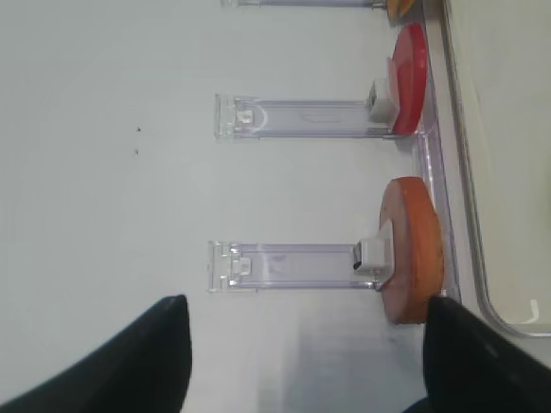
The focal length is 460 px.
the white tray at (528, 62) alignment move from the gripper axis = Right: 0.204 metres, then up: 0.037 metres
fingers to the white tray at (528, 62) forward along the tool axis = 0.333 metres
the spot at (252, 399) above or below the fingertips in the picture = Below
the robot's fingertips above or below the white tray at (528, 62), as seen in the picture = Below
